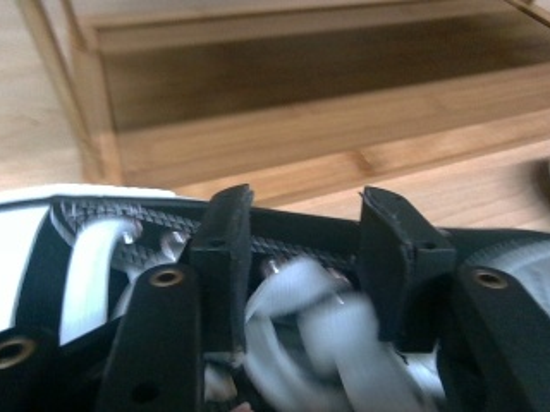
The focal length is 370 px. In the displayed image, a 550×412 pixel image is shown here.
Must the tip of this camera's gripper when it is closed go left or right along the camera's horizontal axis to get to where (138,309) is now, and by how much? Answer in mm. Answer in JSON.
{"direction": "left", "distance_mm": 32}

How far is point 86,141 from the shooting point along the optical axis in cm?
17.4

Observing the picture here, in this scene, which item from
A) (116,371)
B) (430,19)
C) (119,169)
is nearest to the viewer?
(116,371)

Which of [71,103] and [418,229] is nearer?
[418,229]

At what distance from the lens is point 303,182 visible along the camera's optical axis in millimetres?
205

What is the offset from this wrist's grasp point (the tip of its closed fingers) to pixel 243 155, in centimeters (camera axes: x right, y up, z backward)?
(-2.8, 3.7, -10.9)

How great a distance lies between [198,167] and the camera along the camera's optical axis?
0.692 ft

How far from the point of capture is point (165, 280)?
2.86 inches

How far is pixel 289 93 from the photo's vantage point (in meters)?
0.265

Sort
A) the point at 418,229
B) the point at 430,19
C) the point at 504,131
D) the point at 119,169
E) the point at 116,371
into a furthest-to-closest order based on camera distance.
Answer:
the point at 430,19, the point at 504,131, the point at 119,169, the point at 418,229, the point at 116,371

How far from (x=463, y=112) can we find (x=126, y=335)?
0.920 feet

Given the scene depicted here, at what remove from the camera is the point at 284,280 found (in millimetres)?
106

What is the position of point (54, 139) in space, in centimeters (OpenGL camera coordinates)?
(-13.4, 4.0, -22.2)

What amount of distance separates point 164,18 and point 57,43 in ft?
0.642

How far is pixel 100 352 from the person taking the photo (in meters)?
0.064

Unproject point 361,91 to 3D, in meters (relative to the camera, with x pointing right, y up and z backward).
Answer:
(0.064, 0.084, -0.275)

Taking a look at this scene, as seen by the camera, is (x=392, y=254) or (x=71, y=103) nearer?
(x=392, y=254)

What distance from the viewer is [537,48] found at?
343 millimetres

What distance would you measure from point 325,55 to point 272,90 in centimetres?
7.0

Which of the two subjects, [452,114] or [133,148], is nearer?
[133,148]

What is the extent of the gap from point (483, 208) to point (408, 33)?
20.2cm

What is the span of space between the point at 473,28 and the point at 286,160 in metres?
0.273

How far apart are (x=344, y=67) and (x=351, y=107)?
5.2cm

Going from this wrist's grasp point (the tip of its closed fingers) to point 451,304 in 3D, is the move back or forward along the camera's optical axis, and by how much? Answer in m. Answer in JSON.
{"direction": "back", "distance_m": 0.041}

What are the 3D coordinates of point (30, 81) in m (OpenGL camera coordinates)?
(-0.172, 0.087, -0.256)

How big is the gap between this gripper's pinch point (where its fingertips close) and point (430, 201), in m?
0.132

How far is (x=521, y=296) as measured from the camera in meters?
0.064
